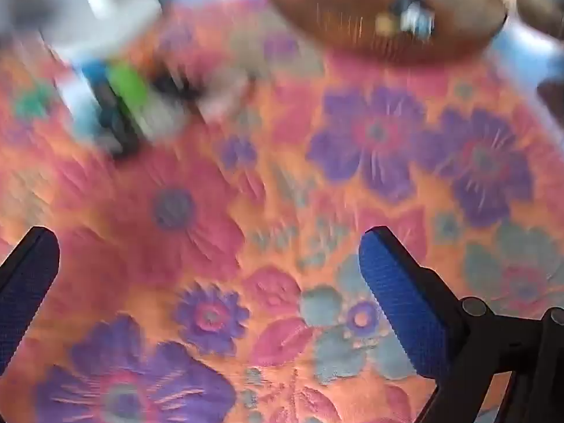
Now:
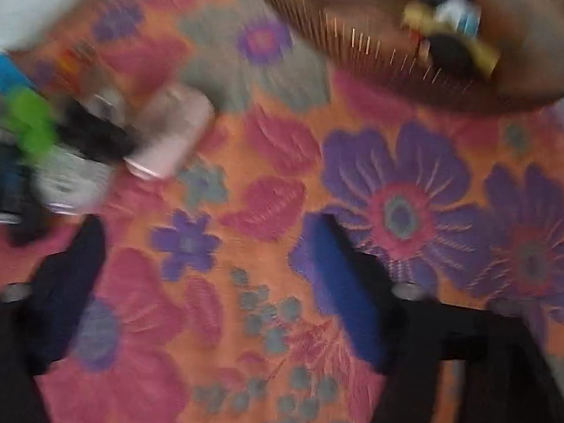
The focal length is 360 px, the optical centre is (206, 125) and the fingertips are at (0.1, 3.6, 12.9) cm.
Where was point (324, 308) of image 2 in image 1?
[332, 183]
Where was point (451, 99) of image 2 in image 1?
[411, 64]
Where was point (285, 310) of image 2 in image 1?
[306, 184]
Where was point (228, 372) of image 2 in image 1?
[272, 223]
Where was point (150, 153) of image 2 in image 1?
[212, 102]
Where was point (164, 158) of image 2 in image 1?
[221, 105]
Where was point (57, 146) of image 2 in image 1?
[149, 100]
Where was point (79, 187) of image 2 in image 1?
[164, 126]
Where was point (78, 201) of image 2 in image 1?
[163, 135]
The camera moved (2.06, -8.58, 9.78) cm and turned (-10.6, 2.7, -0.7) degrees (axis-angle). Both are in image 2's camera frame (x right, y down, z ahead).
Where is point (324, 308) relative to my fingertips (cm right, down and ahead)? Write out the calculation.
Same point in image 1: (332, 183)
Lens distortion: too large to triangulate
Depth by eye: about 14.0 cm
Right of the camera: about 5.3 cm
Down from the camera: about 8.2 cm
Offset = (right, down, depth) - fingertips = (5.3, 8.2, 14.0) - (0.1, 3.6, 12.9) = (5.2, 4.6, 1.1) cm
Is that point where the fingertips would close? no
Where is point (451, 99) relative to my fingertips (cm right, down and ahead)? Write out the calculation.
Same point in image 1: (411, 64)
Lens distortion: too large to triangulate
Depth by eye: about 13.8 cm
Right of the camera: about 11.4 cm
Down from the camera: about -1.2 cm
Offset = (right, down, depth) - fingertips = (11.4, -1.2, 13.8) - (0.1, 3.6, 12.9) = (11.3, -4.8, 0.9) cm
Is that point where the fingertips would close? no
